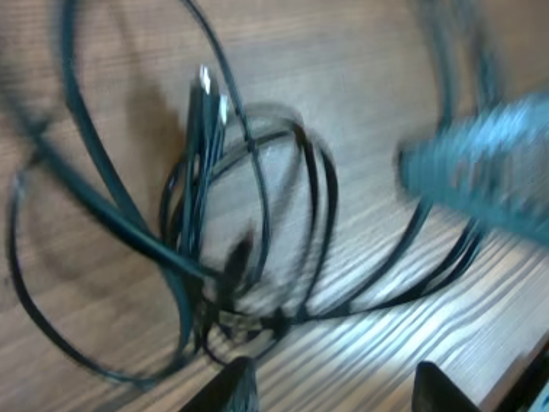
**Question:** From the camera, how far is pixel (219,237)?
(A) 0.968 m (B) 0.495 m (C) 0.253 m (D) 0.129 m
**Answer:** C

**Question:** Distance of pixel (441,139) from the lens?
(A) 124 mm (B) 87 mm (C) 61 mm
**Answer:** A

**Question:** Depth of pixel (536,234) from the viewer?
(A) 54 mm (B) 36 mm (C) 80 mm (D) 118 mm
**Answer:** D

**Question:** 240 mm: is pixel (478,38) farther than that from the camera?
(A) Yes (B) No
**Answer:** A

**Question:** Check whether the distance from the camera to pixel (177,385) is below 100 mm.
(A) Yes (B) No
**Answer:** B

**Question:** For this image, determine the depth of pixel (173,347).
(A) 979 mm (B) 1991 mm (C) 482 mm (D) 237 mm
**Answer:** D

